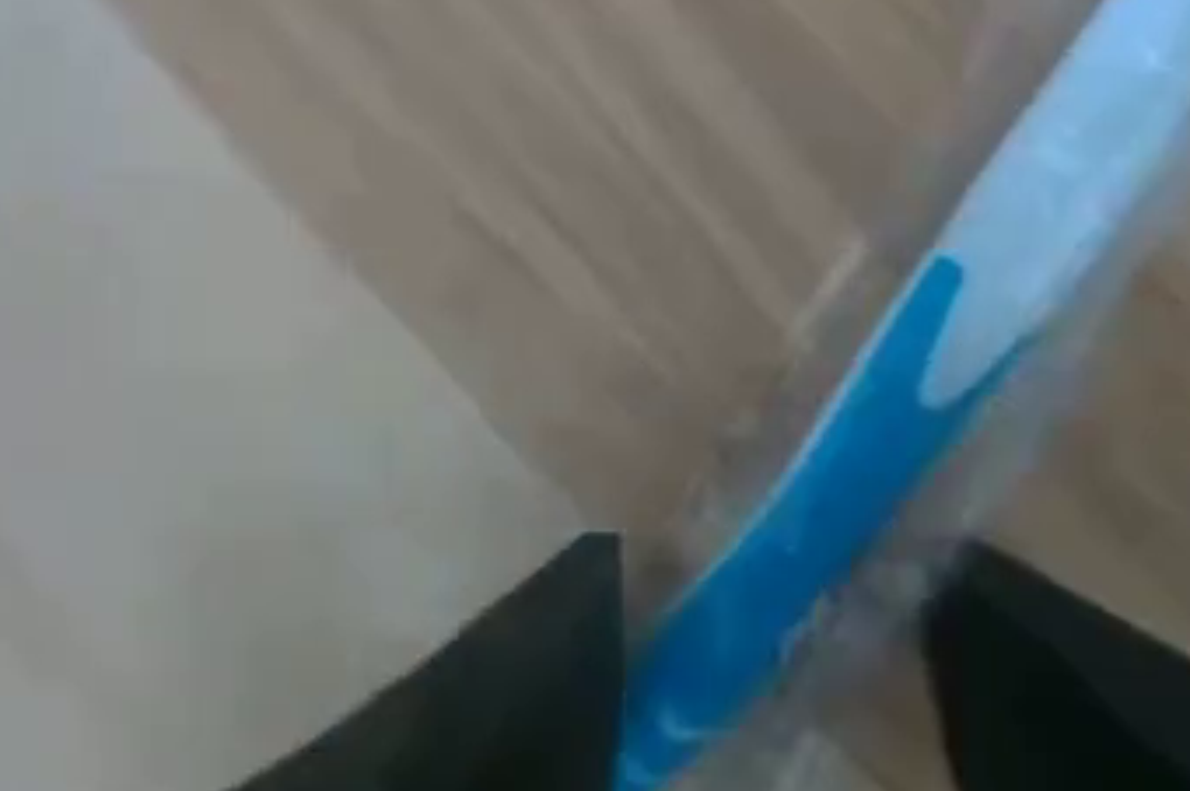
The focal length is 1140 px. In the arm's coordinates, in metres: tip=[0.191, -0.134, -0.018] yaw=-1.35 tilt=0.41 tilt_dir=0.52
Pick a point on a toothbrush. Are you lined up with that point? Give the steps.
Toothbrush: pixel (1090, 145)
Where the gripper would land: (794, 582)
Offset right in the picture: about 0.026 m
Offset up in the picture: about 0.039 m
Picture right, in the arm's axes = (cos(yaw), sin(yaw)) = (cos(-1.35), sin(-1.35)) = (0.219, -0.976)
Picture up, in the arm's axes = (-sin(yaw), cos(yaw)) = (0.976, 0.219)
Move = offset right * picture right + offset up * picture up = 0.026 * (0.219, -0.976) + 0.039 * (0.976, 0.219) = (0.044, -0.017) m
Goal = tip + move = (0.191, -0.134) + (0.044, -0.017) = (0.235, -0.151) m
Distance to move = sqrt(0.044^2 + (-0.017)^2) = 0.047 m
Lined up (within 0.02 m)? 0.047 >= 0.02, so no
